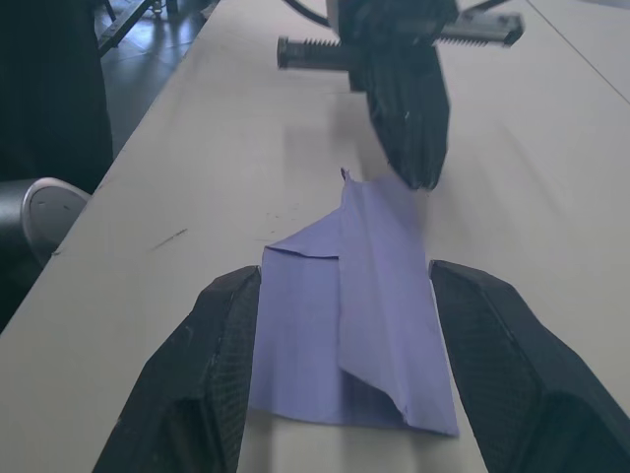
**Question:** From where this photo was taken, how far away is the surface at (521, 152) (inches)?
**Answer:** About 9.8 inches.

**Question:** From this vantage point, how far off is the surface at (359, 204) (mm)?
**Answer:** About 188 millimeters.

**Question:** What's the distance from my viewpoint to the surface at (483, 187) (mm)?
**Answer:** About 217 millimeters.

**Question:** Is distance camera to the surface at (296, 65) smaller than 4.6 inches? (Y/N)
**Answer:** N.

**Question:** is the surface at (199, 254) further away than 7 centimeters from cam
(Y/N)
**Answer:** Y.

